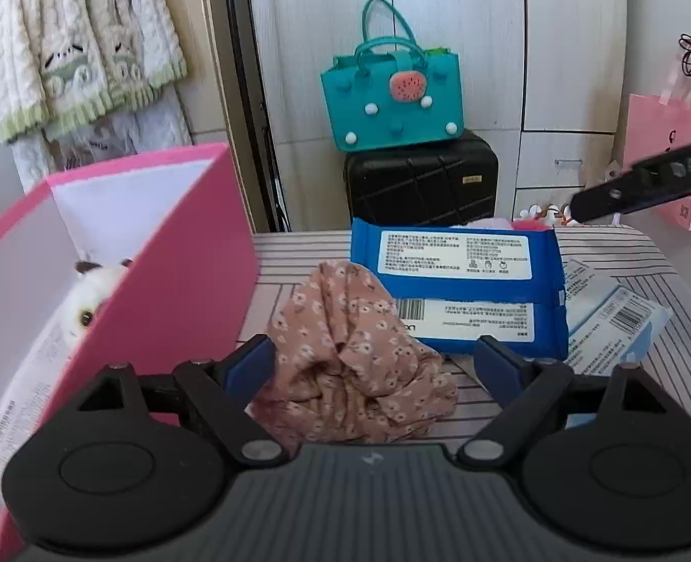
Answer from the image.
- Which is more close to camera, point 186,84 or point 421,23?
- point 421,23
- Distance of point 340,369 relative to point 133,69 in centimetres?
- 98.9 centimeters
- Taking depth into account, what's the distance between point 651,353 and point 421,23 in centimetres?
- 89.1 centimeters
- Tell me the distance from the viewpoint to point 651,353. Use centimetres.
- 19.1 centimeters
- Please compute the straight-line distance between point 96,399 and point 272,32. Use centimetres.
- 97.4 centimeters
